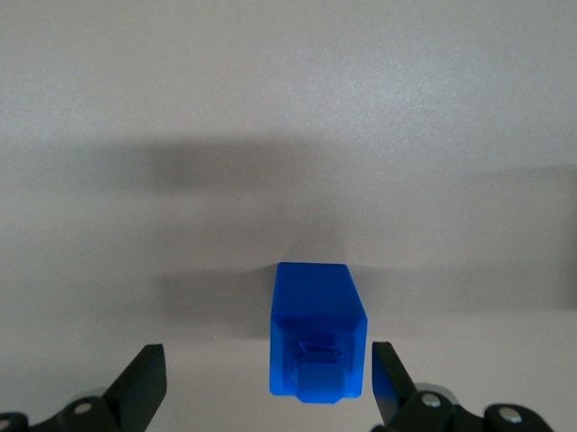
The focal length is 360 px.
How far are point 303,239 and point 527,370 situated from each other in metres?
0.18

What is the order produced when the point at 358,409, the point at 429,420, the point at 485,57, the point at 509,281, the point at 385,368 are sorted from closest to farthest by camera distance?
the point at 429,420
the point at 385,368
the point at 485,57
the point at 509,281
the point at 358,409

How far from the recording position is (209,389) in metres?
0.26

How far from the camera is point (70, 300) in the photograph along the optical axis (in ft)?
0.80

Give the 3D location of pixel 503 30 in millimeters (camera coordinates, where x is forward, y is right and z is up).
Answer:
(203, 123, 106)

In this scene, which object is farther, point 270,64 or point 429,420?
point 270,64

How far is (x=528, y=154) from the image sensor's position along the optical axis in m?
0.22

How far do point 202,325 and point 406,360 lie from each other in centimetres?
14.3

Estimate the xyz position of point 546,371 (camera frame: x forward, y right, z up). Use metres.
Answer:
(0.249, 0.181, -0.110)

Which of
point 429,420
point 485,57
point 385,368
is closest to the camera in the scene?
point 429,420

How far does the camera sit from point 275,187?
0.740 feet

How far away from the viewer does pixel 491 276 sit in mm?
235

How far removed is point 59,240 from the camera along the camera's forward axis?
23.6 centimetres

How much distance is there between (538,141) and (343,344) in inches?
6.75

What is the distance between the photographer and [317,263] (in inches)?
9.27

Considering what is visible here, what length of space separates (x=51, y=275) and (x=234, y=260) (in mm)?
123

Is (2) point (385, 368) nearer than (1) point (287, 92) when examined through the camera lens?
Yes

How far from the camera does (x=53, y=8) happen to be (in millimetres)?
206

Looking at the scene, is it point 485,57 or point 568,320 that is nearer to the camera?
point 485,57

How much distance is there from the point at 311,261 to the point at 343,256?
2.1 cm

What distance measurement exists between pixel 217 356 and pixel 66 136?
17.2cm

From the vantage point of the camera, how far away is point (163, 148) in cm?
22.2

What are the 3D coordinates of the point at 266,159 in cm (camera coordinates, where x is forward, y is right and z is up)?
(22.2, -1.3, 3.5)
